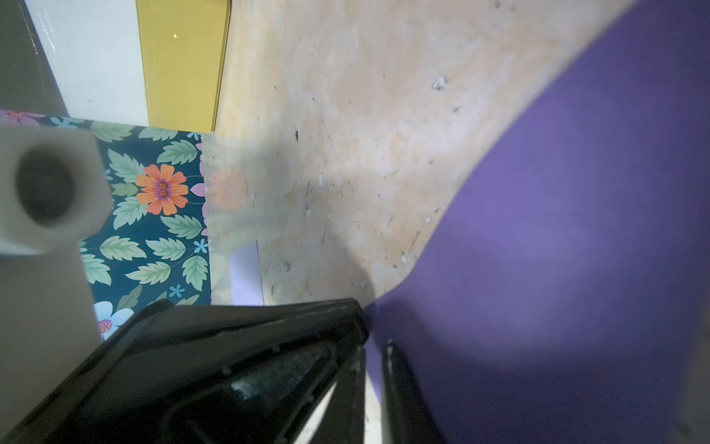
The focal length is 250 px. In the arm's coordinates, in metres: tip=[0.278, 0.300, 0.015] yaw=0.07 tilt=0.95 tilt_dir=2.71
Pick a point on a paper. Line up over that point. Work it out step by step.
Paper: pixel (557, 249)
Spot straight below the gripper: (381, 351)
Offset right in the image ≈ 0.055 m
Offset up in the image ≈ 0.046 m
Image right, in the arm's axes = (cos(yaw), sin(yaw)) = (cos(0.07), sin(0.07)) = (0.998, 0.070)
Image up, in the arm's axes = (-sin(yaw), cos(yaw)) = (-0.070, 0.998)
Move = offset right * image right + offset up * image up = 0.055 * (0.998, 0.070) + 0.046 * (-0.070, 0.998) = (0.052, 0.050) m
New position = tip + move = (0.278, 0.300) + (0.052, 0.050) = (0.330, 0.350) m
Length of the move = sqrt(0.052^2 + 0.050^2) = 0.072 m
Lined up before the move (within 0.02 m)? 0.072 >= 0.02, so no
